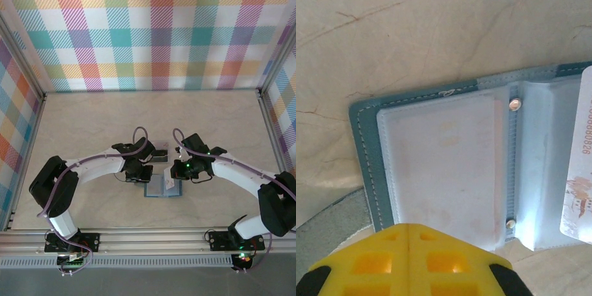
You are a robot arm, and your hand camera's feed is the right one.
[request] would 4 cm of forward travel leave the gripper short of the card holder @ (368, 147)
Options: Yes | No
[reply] No
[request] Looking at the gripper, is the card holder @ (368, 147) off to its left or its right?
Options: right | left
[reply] left
